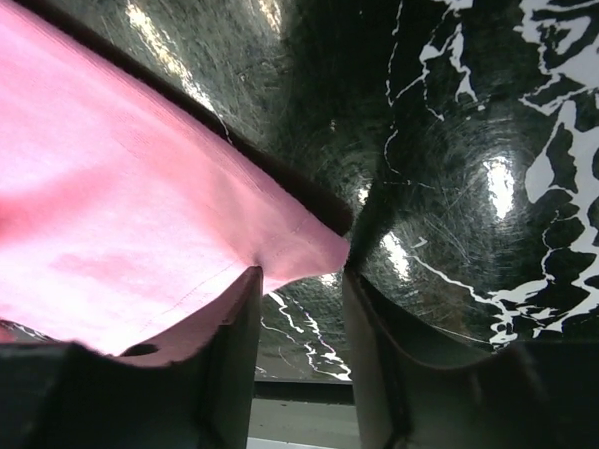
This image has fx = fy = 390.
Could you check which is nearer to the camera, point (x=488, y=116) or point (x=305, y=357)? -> point (x=488, y=116)
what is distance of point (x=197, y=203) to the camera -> 130 mm
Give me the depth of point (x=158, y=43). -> 93 mm
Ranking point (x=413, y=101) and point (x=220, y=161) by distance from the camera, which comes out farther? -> point (x=220, y=161)
